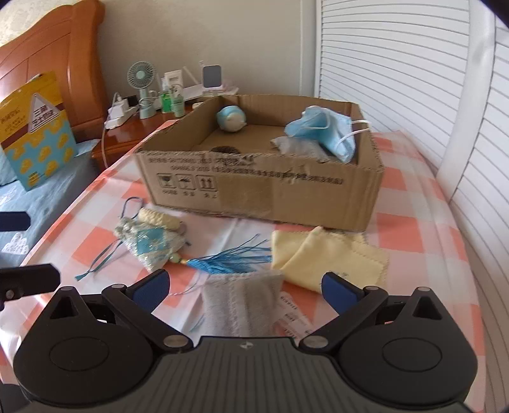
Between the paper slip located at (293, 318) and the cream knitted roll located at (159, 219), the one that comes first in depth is the paper slip.
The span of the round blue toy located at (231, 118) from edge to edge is 4.8 centimetres.
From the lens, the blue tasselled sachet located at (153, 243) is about 21.6 centimetres away.
